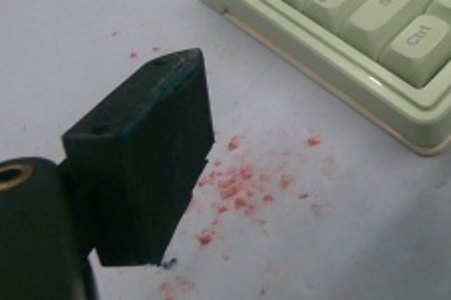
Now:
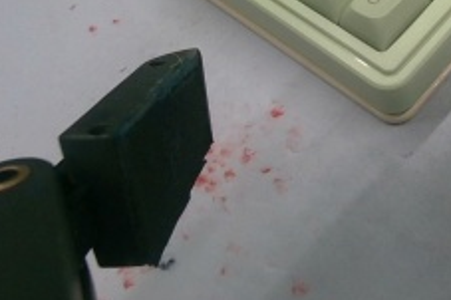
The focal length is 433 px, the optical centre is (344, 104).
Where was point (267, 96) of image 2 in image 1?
[304, 125]
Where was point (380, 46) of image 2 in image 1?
[418, 84]
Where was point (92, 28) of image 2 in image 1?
[131, 54]
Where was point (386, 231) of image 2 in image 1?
[420, 257]
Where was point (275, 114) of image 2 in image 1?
[311, 143]
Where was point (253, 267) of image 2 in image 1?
[292, 288]
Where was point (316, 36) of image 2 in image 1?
[357, 72]
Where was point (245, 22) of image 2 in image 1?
[282, 55]
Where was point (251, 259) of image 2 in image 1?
[290, 280]
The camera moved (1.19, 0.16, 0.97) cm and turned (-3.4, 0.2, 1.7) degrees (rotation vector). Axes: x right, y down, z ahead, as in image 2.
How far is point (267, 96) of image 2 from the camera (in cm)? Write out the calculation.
Match in image 1: (304, 125)
Lens distortion: small
Corrected for the turn = (304, 125) rotated by (3.4, -0.2, -1.7) degrees = (303, 100)
Parallax in x = 303 - 267 = 36 px
Pixels from centre = 303 - 344 = -41 px
Depth = (focal length * move right - pixels from centre * move ahead) / parallax = (433 * 1.19 - (-41) * 0.97) / 36 = (515.27 - (-39.77)) / 36 = 555.04 / 36 = 15.4 cm
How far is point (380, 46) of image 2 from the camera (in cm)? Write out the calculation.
Match in image 1: (418, 84)
Lens distortion: small
Corrected for the turn = (418, 84) rotated by (3.4, -0.2, -1.7) degrees = (416, 56)
Parallax in x = 416 - 380 = 36 px
Pixels from centre = 416 - 344 = 72 px
Depth = (focal length * move right - pixels from centre * move ahead) / parallax = (433 * 1.19 - 72 * 0.97) / 36 = (515.27 - 69.84) / 36 = 445.43 / 36 = 12.4 cm
